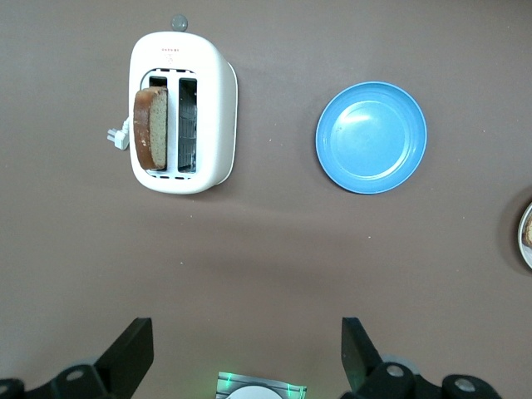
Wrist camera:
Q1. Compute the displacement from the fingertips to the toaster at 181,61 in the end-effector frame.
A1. Left by 0.107 metres, then up by 0.228 metres, then forward by 0.287 metres

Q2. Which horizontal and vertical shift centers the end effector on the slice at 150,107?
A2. Left by 0.133 metres, then up by 0.157 metres

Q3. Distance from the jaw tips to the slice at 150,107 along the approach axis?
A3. 0.237 metres

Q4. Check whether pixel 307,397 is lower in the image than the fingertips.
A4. Yes

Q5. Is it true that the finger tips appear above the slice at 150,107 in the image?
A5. No

